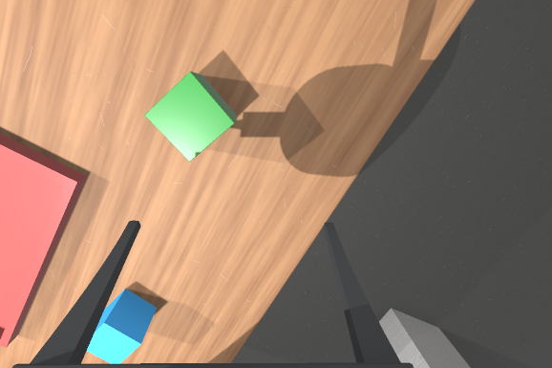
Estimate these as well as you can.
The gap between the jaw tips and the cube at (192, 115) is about 3.0 inches.
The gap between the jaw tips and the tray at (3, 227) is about 9.4 inches.
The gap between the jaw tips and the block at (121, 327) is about 7.3 inches.
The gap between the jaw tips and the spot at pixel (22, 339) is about 12.7 inches.
